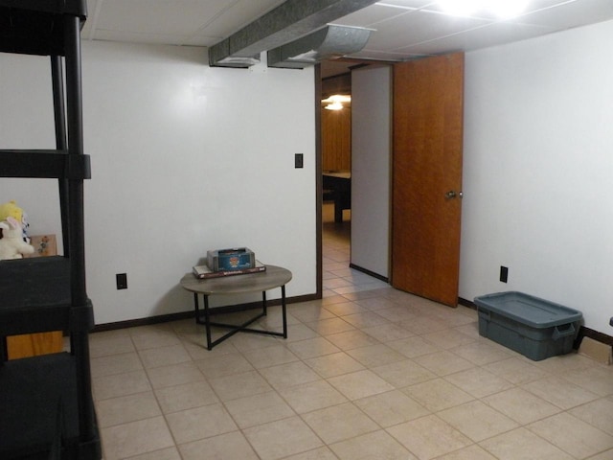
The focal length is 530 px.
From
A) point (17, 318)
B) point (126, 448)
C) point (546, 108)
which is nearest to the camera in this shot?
point (17, 318)

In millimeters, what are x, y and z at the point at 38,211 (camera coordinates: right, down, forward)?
(-1738, -121, 3441)

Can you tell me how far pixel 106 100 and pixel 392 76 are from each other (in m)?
2.43

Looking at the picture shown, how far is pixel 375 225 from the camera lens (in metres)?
5.18

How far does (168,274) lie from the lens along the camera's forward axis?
3922 millimetres

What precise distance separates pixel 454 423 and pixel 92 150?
9.16ft

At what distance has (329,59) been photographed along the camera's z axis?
354cm

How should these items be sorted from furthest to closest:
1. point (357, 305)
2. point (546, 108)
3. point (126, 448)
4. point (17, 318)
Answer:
point (357, 305)
point (546, 108)
point (126, 448)
point (17, 318)

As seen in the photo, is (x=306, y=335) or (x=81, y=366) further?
(x=306, y=335)

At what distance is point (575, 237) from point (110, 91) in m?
3.18

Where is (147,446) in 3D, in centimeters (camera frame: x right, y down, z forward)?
(-72, 97, 238)

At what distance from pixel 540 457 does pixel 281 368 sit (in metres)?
1.47

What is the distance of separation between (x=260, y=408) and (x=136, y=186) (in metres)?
1.85

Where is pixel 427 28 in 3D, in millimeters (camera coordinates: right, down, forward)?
(736, -1224, 3219)

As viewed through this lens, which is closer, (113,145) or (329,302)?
(113,145)

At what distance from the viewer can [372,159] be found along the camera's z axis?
16.8ft

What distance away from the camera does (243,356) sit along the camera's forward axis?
3.35m

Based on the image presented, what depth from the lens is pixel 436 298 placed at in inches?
173

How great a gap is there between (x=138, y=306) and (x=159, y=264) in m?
0.33

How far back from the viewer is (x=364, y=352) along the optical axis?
3.41 m

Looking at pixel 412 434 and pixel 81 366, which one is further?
pixel 412 434

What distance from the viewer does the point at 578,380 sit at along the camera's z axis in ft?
9.83

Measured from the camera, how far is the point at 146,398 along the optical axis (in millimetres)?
2822
